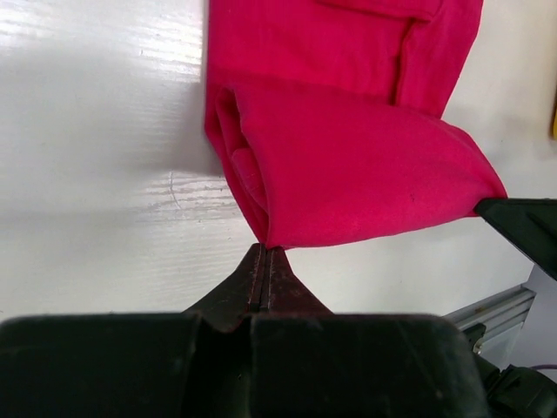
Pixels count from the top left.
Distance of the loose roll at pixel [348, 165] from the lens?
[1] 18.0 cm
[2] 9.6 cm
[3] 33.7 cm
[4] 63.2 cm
1
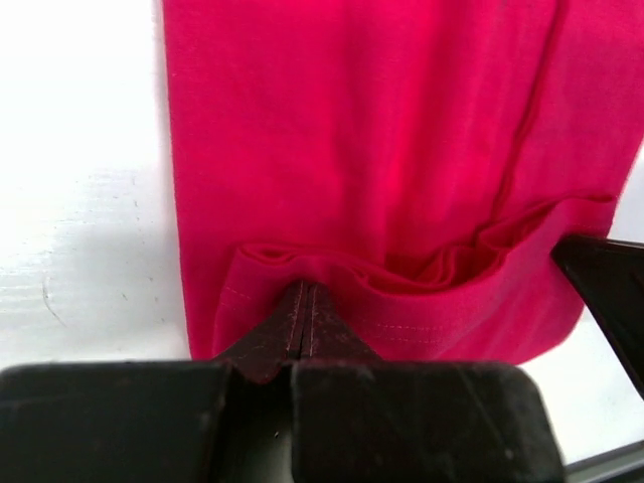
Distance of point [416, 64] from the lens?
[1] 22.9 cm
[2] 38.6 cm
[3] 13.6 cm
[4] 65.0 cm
3
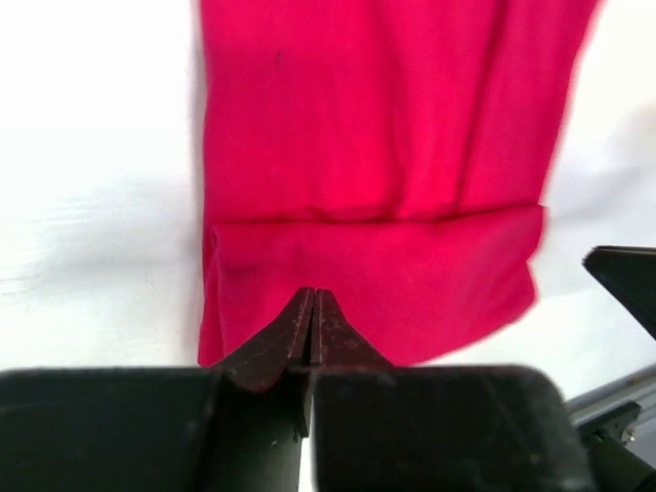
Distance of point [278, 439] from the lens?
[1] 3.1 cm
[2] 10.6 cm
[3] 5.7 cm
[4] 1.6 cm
3
